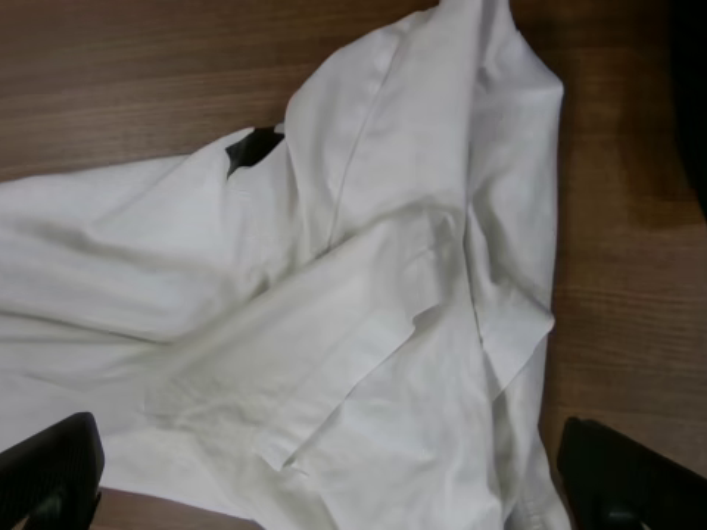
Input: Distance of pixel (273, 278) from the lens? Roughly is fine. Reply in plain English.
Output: The z-distance from the camera to pixel (273, 278) is 26 cm.
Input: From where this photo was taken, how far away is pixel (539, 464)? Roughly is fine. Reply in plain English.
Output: Pixel (539, 464) sits 24 cm from the camera.
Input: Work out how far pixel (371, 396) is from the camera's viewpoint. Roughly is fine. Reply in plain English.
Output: The camera depth at pixel (371, 396) is 24 cm.
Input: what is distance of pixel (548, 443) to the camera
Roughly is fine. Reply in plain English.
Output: Measured from the camera, pixel (548, 443) is 24 cm away.
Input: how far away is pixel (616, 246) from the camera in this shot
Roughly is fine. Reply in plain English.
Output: The estimated depth of pixel (616, 246) from the camera is 23 cm.
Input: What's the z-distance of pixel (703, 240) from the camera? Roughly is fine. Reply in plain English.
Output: In camera coordinates, pixel (703, 240) has a depth of 22 cm.
